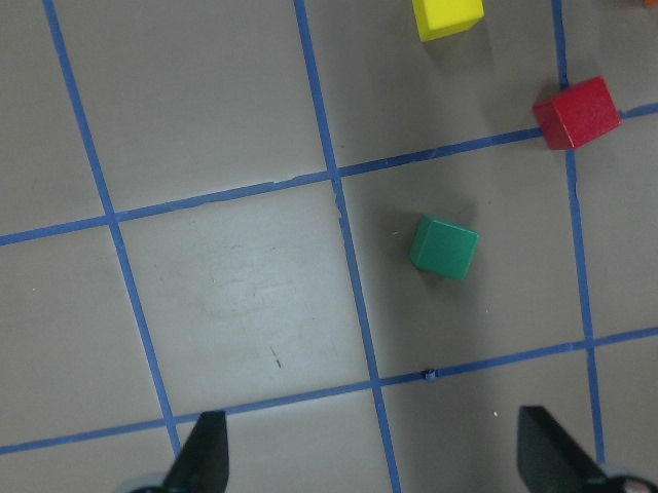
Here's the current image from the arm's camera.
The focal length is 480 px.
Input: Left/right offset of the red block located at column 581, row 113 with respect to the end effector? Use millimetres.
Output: right by 209 millimetres
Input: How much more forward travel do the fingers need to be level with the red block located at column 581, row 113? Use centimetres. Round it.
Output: 29 centimetres
